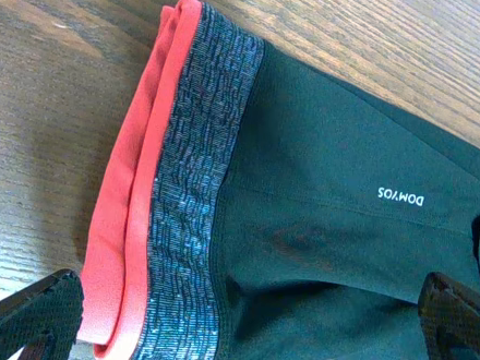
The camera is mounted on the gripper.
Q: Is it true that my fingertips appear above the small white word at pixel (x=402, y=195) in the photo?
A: No.
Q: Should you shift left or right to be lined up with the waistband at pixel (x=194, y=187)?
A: Left.
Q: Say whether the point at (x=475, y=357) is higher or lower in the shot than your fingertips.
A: Lower.
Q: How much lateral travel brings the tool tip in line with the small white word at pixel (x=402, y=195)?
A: Right: 11.1 cm.
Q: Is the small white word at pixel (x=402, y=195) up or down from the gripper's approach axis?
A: Down.
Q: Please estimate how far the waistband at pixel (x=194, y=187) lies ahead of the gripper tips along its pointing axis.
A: Roughly 8.5 cm.
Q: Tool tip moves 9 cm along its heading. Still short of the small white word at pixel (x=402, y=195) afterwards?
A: Yes.
